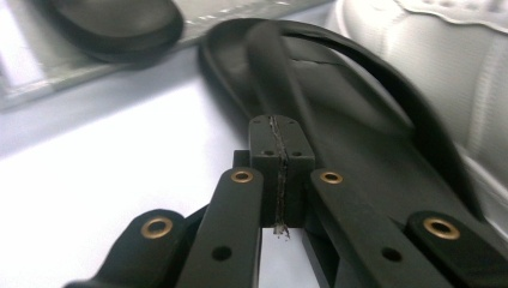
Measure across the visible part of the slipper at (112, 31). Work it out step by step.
Actual size ~ 8.3 cm
Opposite edges: (61, 31), (181, 31)
Apparent size = 181 - 61 = 120 px
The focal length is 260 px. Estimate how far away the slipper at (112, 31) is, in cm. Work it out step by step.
Distance from the camera = focal length * actual size / apparent size = 260 * 8.3 / 120 = 18.0 cm
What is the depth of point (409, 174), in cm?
15.5
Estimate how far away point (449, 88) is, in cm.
15.5
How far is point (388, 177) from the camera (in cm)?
15.1
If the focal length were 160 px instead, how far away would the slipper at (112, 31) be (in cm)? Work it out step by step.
Distance from the camera = focal length * actual size / apparent size = 160 * 8.3 / 120 = 11.1 cm
